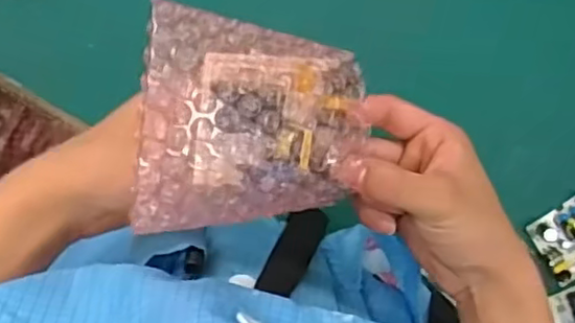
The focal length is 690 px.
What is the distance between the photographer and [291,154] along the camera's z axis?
0.33 meters

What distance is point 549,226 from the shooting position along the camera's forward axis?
57.1 cm

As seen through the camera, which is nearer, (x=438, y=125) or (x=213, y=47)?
(x=213, y=47)

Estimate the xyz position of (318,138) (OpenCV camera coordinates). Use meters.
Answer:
(0.016, -0.011, 0.339)

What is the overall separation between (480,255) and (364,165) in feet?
0.27

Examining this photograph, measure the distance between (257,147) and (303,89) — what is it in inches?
1.47

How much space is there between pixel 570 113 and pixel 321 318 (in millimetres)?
360

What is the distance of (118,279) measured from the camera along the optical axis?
328 millimetres

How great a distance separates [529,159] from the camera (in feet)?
1.96

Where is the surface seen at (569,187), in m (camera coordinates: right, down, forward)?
(0.246, 0.023, 0.582)

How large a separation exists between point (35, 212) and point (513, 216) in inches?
15.62

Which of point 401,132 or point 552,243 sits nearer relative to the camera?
point 401,132

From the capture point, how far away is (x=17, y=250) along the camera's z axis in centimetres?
35.9

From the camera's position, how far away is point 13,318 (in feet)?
0.99

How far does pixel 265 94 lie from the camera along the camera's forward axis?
1.048ft

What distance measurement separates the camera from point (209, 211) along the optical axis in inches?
12.80

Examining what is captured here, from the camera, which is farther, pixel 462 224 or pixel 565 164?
pixel 565 164

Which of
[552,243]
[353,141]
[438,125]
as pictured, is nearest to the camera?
[353,141]

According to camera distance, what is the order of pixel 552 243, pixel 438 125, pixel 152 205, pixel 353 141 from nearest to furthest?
pixel 152 205
pixel 353 141
pixel 438 125
pixel 552 243

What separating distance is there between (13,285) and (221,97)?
0.396ft

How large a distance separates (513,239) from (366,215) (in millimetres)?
86

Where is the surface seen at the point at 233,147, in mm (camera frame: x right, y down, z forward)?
(-24, -6, 319)

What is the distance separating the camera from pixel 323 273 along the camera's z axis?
44.0cm
